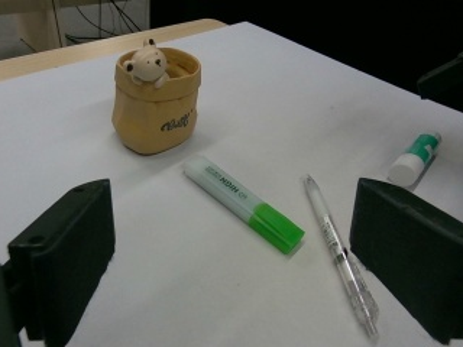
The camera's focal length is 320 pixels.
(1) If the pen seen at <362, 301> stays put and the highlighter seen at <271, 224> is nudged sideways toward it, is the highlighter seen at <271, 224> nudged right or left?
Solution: right
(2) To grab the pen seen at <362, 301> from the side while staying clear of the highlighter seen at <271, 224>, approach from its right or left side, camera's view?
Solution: right
